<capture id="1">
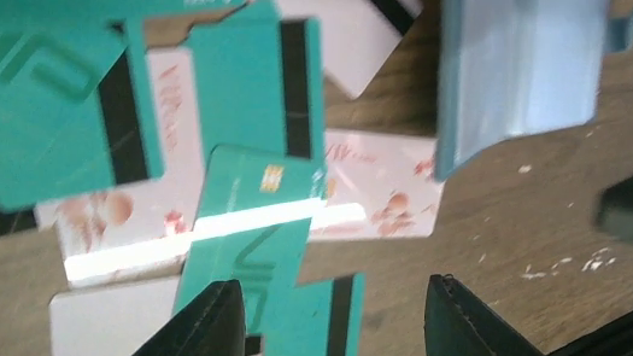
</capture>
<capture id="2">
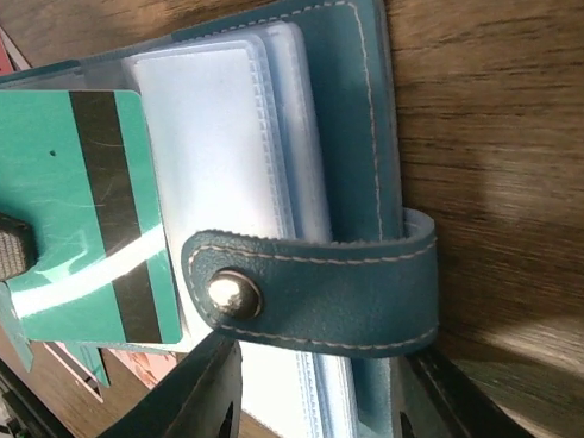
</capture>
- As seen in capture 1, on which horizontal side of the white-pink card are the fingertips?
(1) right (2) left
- 2
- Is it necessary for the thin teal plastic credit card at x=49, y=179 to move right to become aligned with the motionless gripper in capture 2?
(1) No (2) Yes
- 2
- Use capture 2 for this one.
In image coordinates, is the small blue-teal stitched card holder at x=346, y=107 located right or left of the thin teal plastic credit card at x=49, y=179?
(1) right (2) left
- 1
